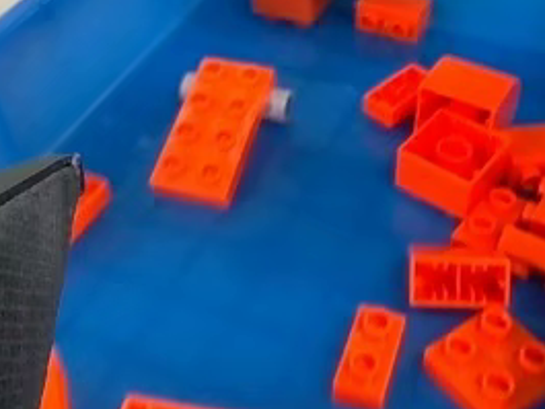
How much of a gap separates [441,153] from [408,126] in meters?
0.038

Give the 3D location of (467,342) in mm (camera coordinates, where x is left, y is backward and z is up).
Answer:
(-54, -231, -38)

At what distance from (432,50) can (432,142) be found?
8.0 cm

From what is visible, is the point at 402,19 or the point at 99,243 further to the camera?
the point at 402,19

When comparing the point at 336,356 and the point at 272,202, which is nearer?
the point at 336,356

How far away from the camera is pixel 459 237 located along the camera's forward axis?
26.3 centimetres

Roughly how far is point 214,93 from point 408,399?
133 mm

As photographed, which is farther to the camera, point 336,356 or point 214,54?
point 214,54

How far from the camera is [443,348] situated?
0.233m

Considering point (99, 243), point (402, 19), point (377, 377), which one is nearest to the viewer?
point (377, 377)

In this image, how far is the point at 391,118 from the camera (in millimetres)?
307

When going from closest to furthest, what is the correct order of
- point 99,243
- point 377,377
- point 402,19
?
point 377,377, point 99,243, point 402,19

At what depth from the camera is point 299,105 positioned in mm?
326

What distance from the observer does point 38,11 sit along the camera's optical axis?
28.6 centimetres

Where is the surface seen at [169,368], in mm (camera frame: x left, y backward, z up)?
(30, -244, -48)

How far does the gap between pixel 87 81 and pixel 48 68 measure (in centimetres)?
2.6

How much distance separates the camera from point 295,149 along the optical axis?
1.010ft

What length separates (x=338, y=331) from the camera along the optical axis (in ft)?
0.821

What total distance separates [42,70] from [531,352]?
0.632ft

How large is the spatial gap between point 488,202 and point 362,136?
0.198ft

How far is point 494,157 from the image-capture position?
270 mm

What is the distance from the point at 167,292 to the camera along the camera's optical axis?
263mm

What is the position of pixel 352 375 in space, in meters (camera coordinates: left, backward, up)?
(-0.022, -0.229, -0.047)
